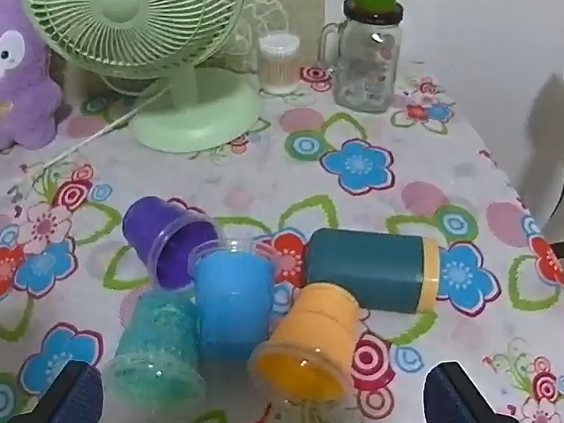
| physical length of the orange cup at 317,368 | 9.2 cm |
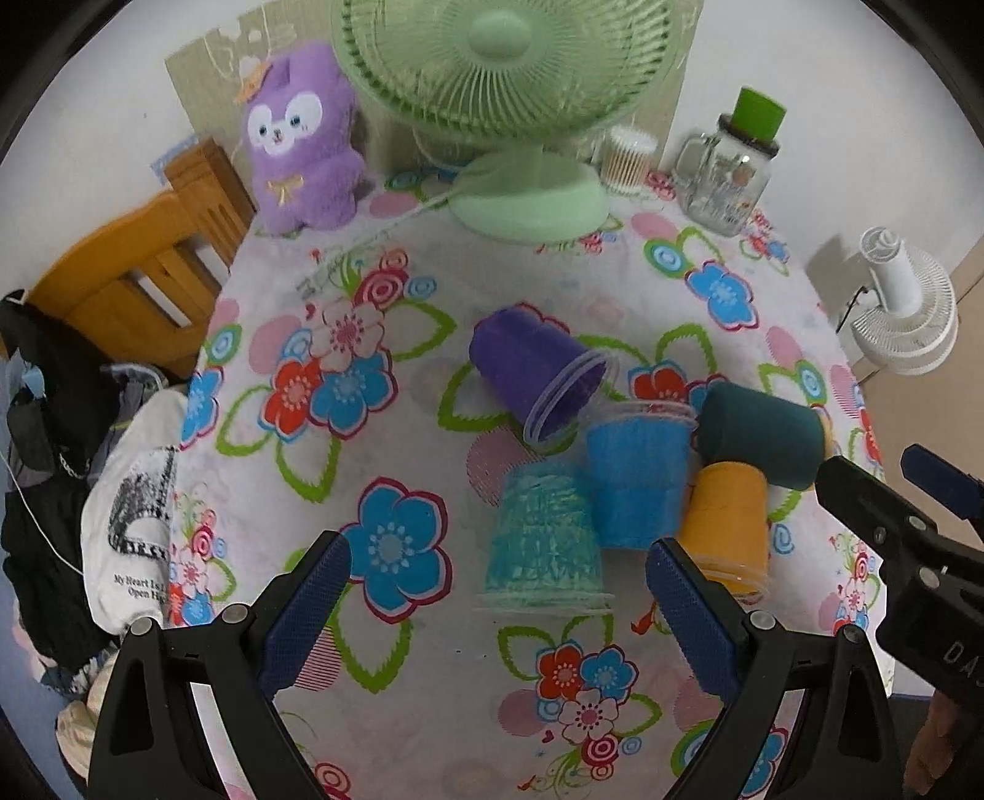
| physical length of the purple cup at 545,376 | 8.9 cm |
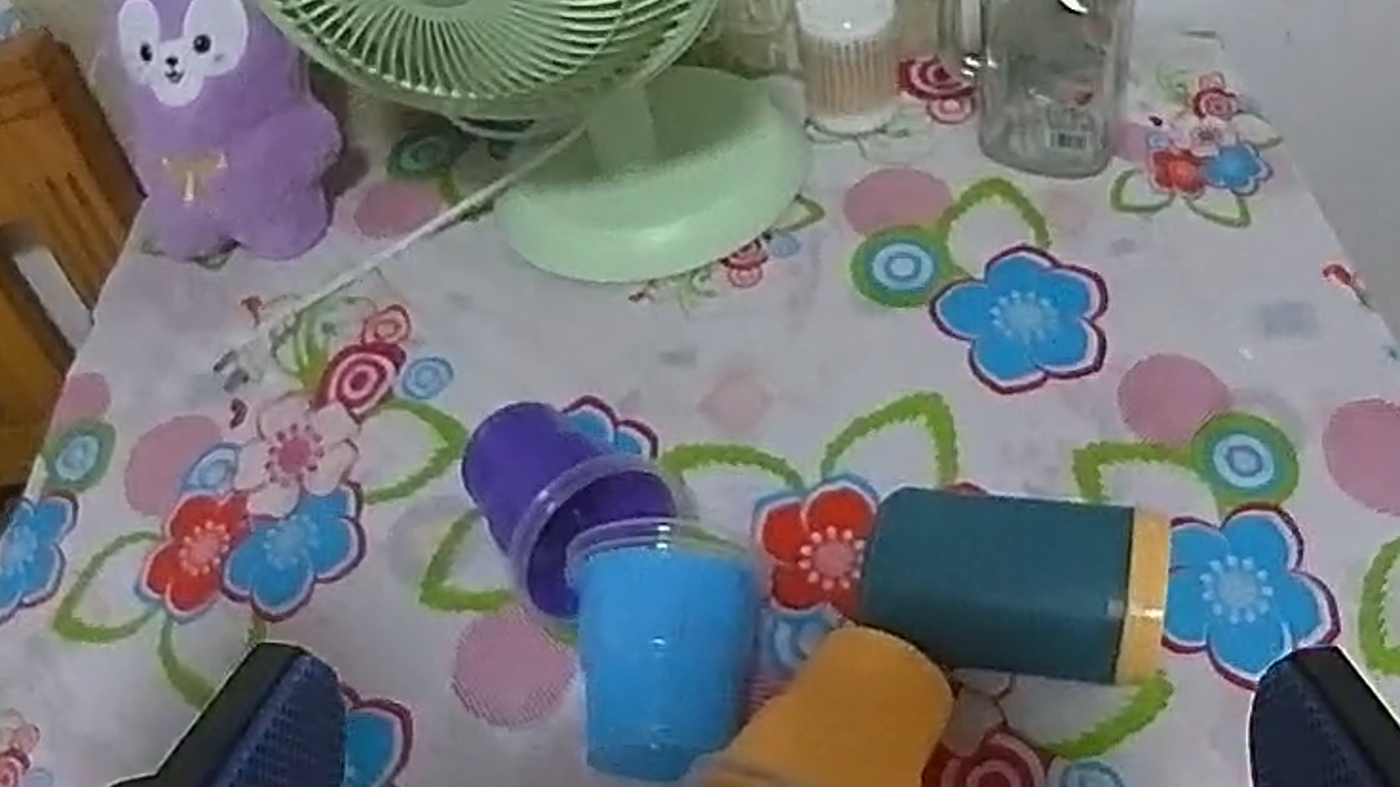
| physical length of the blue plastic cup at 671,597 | 9.3 cm |
